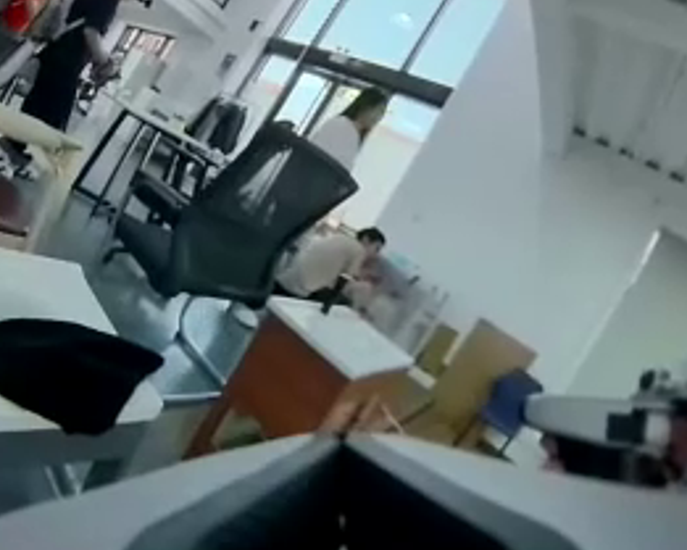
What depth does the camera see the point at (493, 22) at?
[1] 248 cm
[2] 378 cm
[2] 378 cm
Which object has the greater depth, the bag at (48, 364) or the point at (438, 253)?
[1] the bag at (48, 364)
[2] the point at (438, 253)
[2] the point at (438, 253)
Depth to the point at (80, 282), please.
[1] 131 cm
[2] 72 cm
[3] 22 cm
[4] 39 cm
[2] 72 cm
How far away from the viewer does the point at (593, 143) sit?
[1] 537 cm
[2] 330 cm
[2] 330 cm
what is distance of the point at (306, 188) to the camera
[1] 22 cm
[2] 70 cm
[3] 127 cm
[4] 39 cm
[3] 127 cm
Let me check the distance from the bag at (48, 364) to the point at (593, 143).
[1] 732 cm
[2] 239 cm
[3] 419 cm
[3] 419 cm
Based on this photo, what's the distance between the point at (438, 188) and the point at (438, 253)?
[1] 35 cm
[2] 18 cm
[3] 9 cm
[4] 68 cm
[4] 68 cm
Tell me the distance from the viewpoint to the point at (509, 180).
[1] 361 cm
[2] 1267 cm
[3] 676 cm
[1] 361 cm
